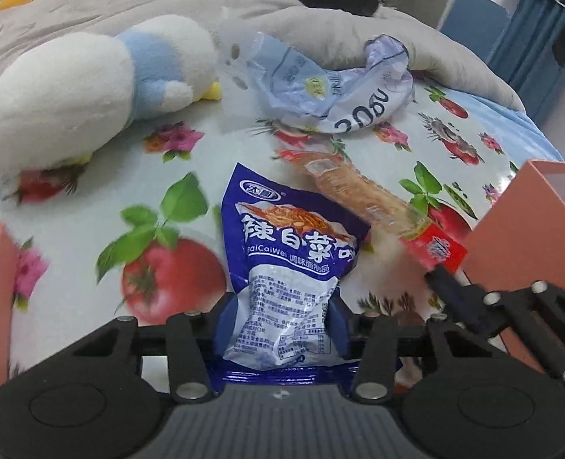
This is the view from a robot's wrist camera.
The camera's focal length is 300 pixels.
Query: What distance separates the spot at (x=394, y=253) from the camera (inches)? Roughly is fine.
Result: About 9 inches
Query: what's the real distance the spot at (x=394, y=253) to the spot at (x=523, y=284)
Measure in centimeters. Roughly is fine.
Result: About 11 centimeters
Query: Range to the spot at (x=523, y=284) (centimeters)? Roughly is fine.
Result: About 18 centimeters
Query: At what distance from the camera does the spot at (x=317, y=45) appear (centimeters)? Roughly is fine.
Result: About 37 centimeters
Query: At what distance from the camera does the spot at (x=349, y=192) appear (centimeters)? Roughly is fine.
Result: About 21 centimeters
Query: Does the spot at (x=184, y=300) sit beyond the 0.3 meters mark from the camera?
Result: No
